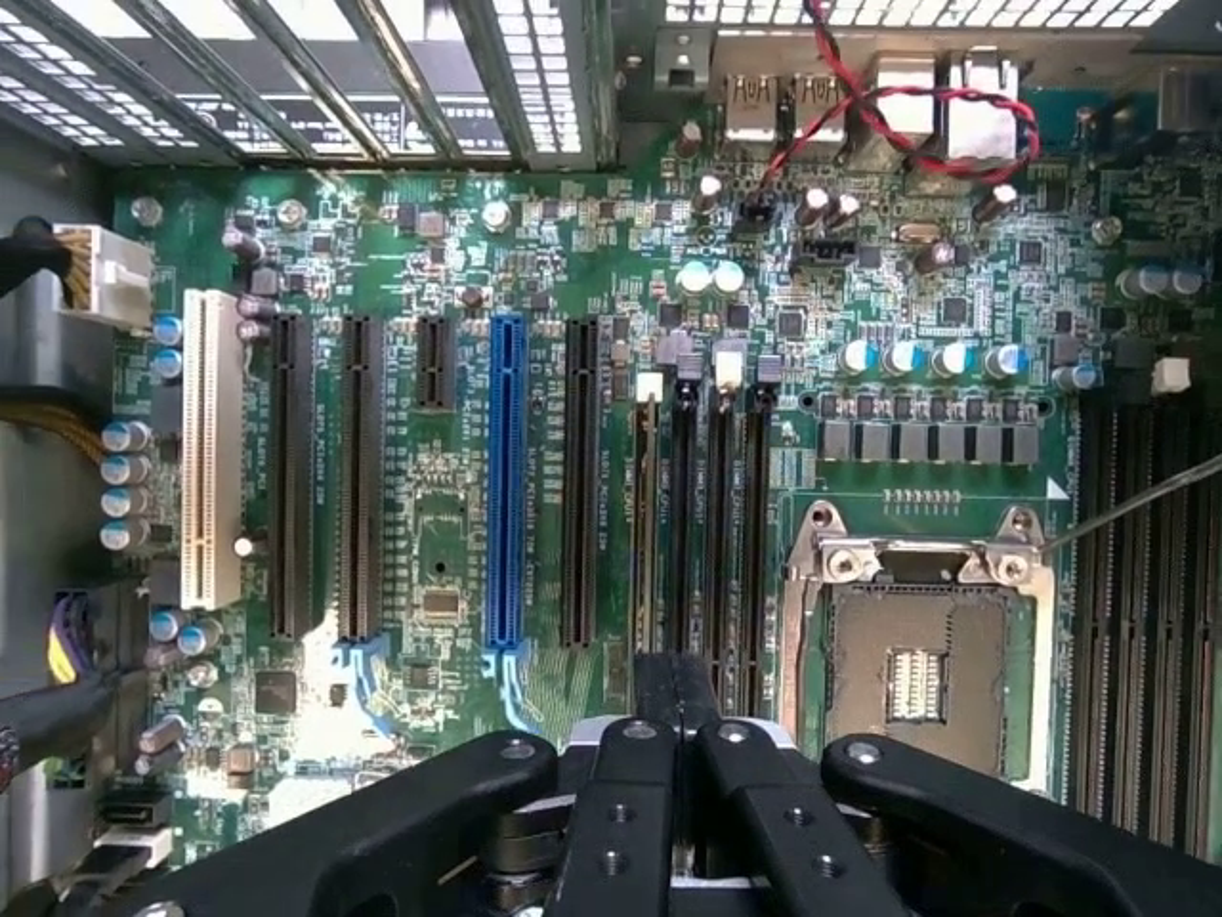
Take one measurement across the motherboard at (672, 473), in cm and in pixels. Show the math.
Actual size ≈ 30.0 cm
Opposite edges: (148, 502), (1204, 444)
Size in pixels = sqrt((1204 - 148)^2 + (502 - 444)^2) = 1058 px
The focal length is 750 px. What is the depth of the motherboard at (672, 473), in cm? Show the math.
Distance from the camera = focal length * actual size / size in pixels = 750 * 30.0 / 1058 = 21.3 cm
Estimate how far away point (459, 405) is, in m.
0.215
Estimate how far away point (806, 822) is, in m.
0.086
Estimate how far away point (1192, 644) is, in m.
0.210
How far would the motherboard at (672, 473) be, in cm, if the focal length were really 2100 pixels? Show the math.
Distance from the camera = focal length * actual size / size in pixels = 2100 * 30.0 / 1058 = 59.5 cm
